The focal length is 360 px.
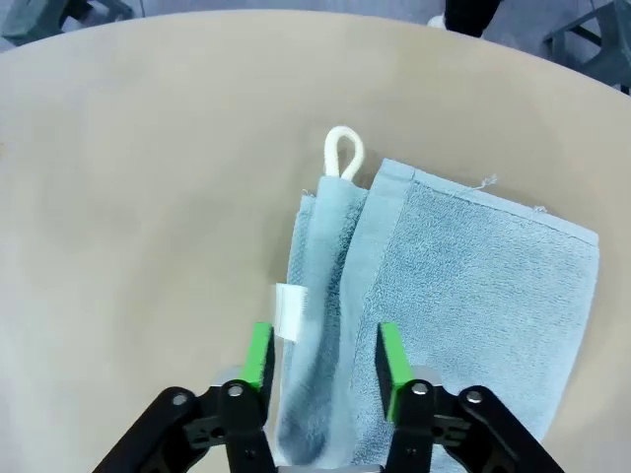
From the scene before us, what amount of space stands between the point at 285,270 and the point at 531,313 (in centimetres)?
15.3

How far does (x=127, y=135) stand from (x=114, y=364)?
159 mm

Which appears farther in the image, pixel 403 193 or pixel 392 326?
pixel 403 193

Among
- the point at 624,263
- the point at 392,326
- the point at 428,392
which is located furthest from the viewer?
the point at 624,263

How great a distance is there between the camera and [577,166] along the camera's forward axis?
181 mm

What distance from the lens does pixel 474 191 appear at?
0.187m

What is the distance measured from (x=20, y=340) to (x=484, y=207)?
14.77 inches

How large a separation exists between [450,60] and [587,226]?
136 millimetres

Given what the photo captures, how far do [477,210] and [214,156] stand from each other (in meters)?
0.154

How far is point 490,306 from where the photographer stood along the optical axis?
19.2 cm

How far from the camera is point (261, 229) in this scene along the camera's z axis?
20.0 cm

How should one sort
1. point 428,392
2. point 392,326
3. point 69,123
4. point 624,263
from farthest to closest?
point 69,123, point 624,263, point 392,326, point 428,392

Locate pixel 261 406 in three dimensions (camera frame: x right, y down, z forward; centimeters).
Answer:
(-1.8, 5.3, 10.8)

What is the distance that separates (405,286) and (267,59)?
0.154 metres

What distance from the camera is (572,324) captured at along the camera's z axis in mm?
188

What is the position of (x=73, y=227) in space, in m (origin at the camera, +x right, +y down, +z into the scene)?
(-0.172, -0.013, 0.211)

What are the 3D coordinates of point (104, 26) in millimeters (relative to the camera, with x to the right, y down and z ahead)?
(-160, -164, 196)

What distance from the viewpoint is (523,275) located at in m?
0.188

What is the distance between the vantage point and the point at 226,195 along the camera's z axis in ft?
0.656

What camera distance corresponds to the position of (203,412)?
0.099 m

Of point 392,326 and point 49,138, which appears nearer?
point 392,326

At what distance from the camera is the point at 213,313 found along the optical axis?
0.680 ft
